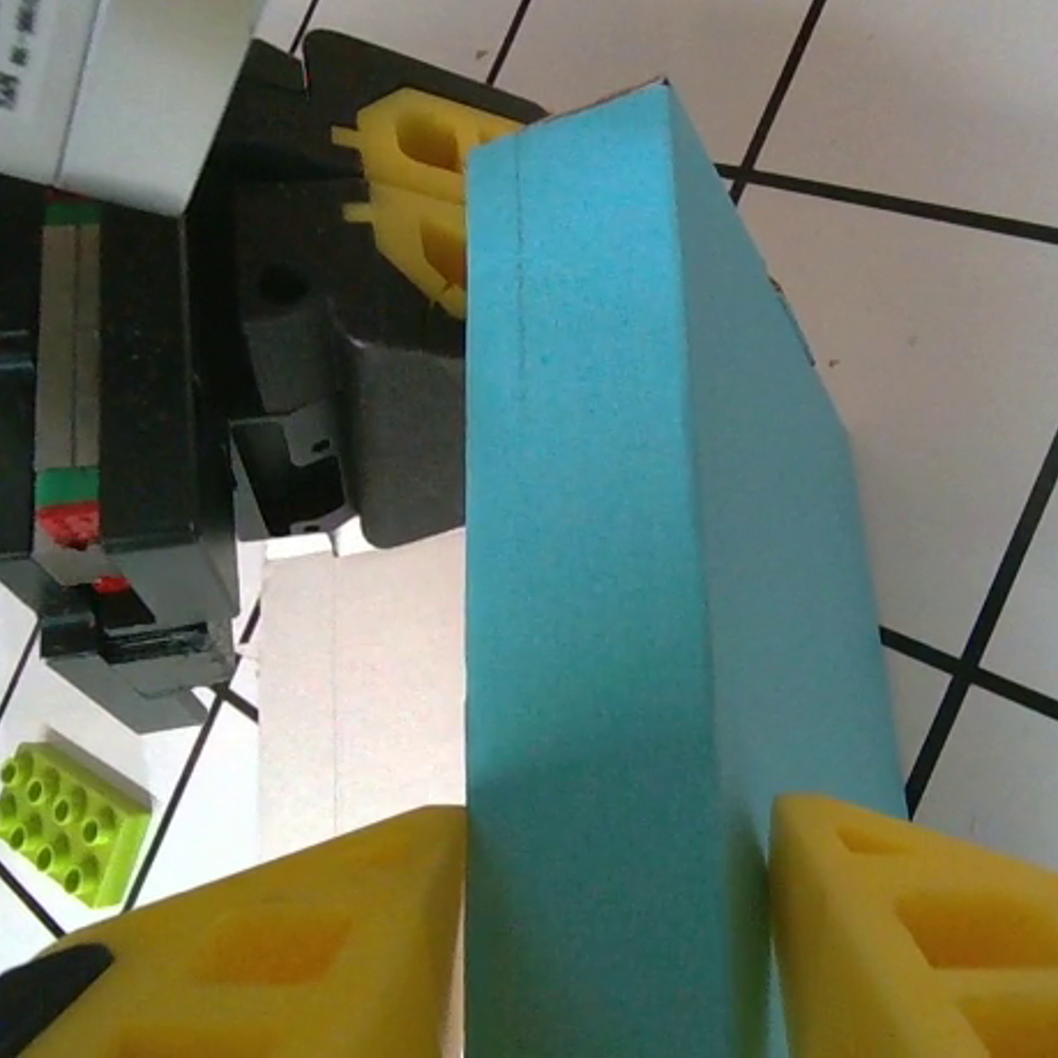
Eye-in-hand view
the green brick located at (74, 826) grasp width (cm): 3.5
